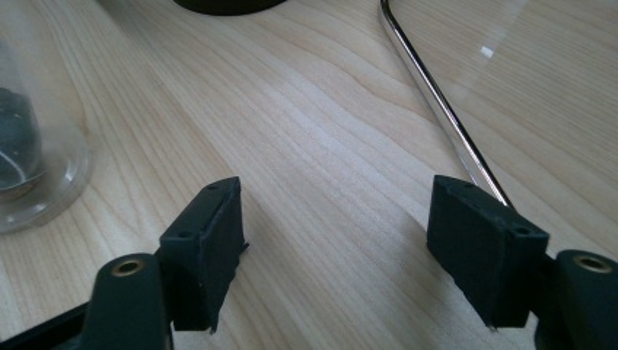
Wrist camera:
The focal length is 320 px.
Between the spot at x=83, y=142 and the spot at x=353, y=254, what's closest to the camera?
Answer: the spot at x=353, y=254
What distance separates the spot at x=529, y=79 from the camera?
Answer: 14.3 centimeters
Measure how far the spot at x=483, y=248 and the spot at x=529, y=79 are from each other.
Answer: 11.4 centimeters
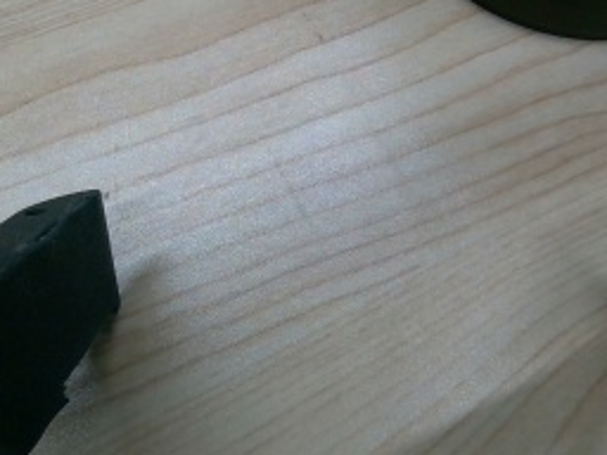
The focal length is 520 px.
What distance separates the spot at x=252, y=392 from the camera?
Answer: 9.0 centimeters
Measure how far the spot at x=392, y=34 and the spot at x=228, y=138 are from each other.
Answer: 4.5 centimeters
